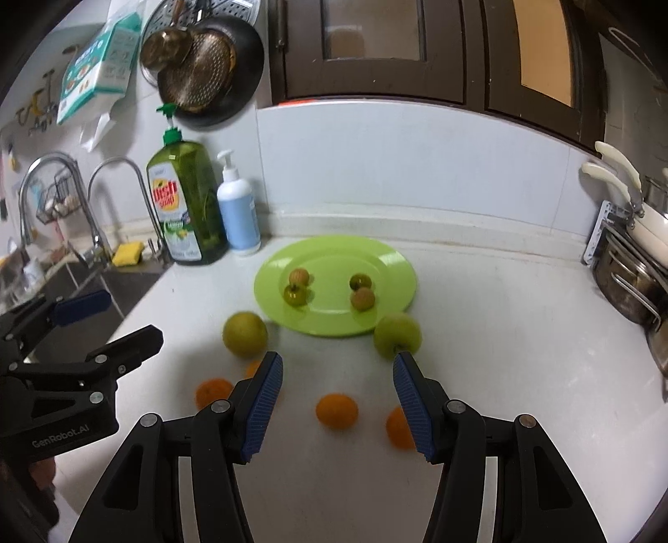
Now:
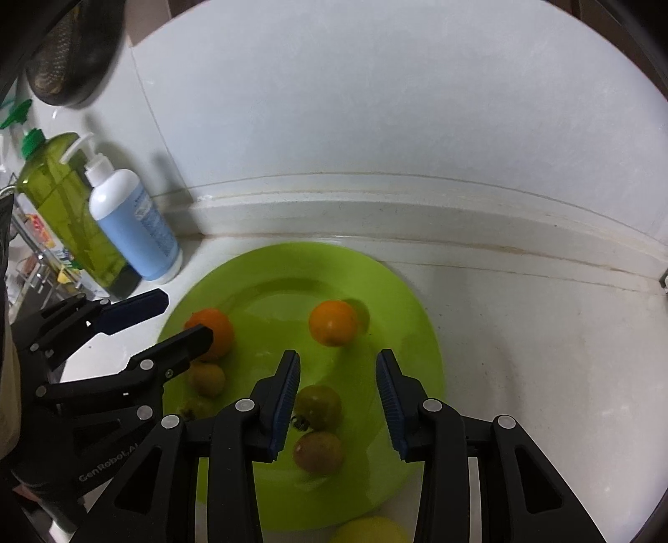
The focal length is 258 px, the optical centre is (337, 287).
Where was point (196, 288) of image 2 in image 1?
[282, 251]
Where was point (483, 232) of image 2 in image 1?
[434, 234]
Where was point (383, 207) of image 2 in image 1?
[381, 221]
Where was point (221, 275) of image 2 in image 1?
[296, 246]
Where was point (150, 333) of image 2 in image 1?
[240, 277]
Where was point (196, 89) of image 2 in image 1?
[294, 148]
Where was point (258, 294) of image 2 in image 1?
[319, 256]
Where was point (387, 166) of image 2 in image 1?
[383, 200]
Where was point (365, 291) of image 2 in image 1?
[375, 252]
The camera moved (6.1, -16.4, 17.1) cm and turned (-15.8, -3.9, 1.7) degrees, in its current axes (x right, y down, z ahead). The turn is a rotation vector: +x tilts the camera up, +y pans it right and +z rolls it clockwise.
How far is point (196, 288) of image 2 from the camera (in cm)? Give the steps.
Same point in image 1: (282, 251)
Lens distortion: too large to triangulate
Estimated depth ≈ 20.5 cm
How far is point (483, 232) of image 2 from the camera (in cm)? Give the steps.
Same point in image 1: (434, 234)
Lens distortion: too large to triangulate
Estimated depth ≈ 21.0 cm
